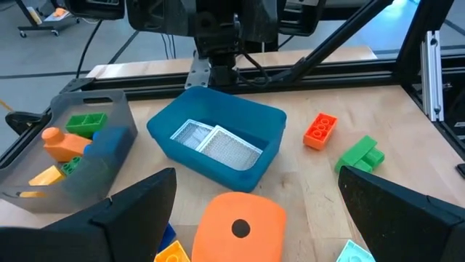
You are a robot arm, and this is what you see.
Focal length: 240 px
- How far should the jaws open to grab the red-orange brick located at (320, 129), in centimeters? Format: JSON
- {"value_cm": 3.7}
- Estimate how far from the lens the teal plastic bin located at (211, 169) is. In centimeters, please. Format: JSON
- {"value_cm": 32.1}
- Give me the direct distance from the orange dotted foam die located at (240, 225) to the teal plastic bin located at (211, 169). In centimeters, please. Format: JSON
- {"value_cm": 11.6}
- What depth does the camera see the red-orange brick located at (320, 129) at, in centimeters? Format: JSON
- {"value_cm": 37.5}
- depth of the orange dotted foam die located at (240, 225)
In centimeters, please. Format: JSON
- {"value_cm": 21.8}
